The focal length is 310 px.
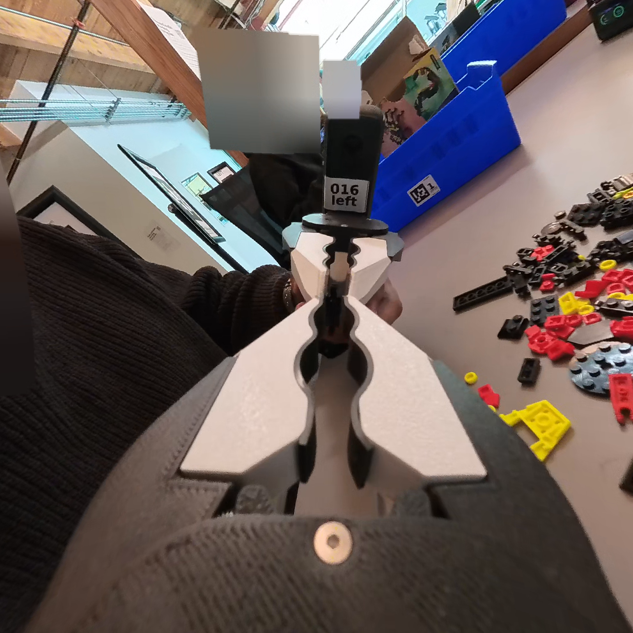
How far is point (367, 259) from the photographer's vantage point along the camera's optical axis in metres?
0.192

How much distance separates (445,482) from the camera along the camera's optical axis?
60 mm

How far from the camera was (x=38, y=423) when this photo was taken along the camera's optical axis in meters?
0.226

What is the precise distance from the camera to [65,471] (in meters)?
0.222

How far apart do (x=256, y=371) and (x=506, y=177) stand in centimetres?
42.3

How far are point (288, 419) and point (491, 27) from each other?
863 millimetres

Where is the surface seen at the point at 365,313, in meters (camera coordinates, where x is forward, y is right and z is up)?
(0.117, 0.019, 0.001)

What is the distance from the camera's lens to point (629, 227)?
19.8 centimetres

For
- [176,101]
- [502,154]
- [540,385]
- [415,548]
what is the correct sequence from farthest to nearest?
1. [176,101]
2. [502,154]
3. [540,385]
4. [415,548]

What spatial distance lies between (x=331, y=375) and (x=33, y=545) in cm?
25.2

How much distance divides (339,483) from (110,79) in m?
5.462

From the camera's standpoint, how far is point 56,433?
23.0 cm

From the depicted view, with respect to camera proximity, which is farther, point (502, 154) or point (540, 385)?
point (502, 154)

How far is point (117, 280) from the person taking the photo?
342 millimetres

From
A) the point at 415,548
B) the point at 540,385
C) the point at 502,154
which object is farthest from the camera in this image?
the point at 502,154

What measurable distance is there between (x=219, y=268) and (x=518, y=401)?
4.024m

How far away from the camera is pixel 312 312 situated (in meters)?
0.118

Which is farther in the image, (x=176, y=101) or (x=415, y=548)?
(x=176, y=101)

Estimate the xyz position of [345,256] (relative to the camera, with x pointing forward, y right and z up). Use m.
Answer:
(0.254, 0.025, 0.048)

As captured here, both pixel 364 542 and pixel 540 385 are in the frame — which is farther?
pixel 540 385

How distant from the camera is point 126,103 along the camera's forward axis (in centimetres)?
414.3

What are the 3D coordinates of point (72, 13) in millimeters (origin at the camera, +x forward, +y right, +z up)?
(3229, -2289, 2865)

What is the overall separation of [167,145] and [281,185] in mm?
4351
